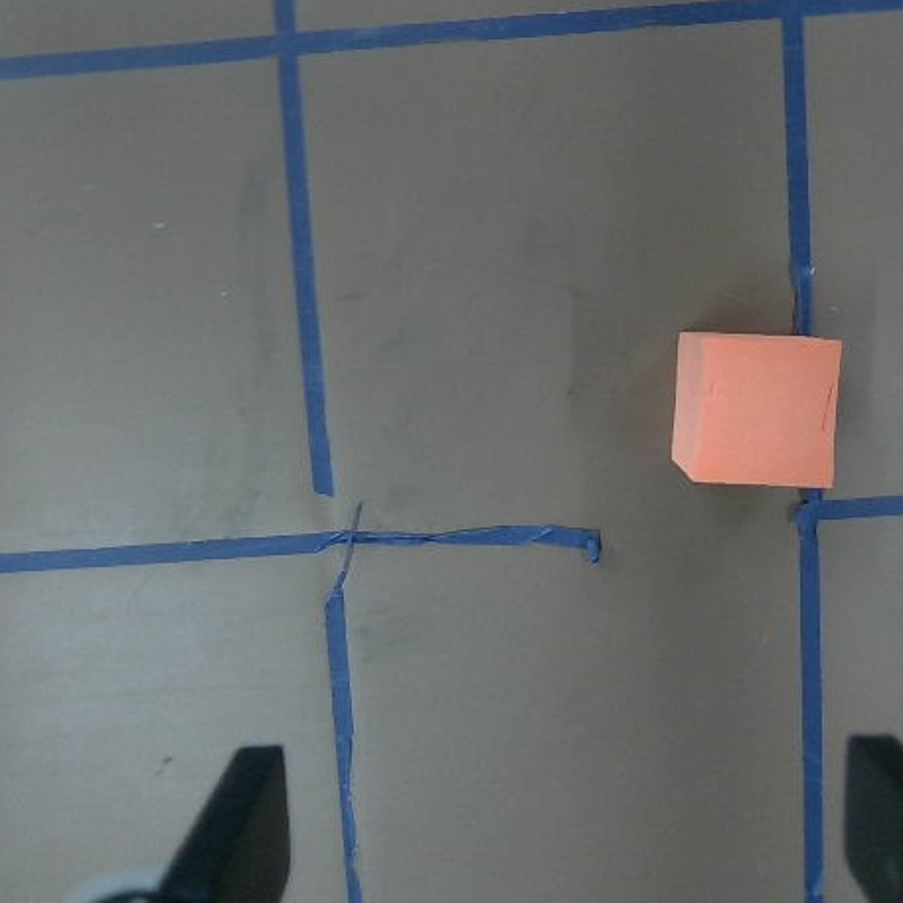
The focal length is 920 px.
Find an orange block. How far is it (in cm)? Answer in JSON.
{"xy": [753, 423], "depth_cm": 38.4}
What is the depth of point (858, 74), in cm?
42.4
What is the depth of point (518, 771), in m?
0.47
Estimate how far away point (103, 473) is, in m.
0.45
